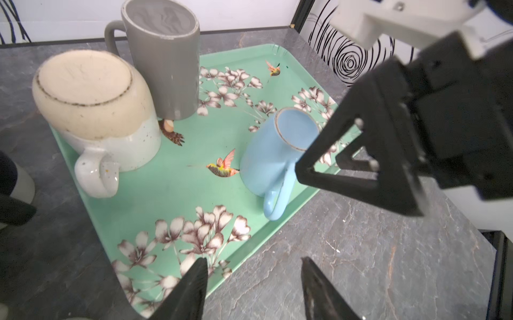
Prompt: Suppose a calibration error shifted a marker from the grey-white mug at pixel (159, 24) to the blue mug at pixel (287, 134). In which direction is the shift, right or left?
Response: right

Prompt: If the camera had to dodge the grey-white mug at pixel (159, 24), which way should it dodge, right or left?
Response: right

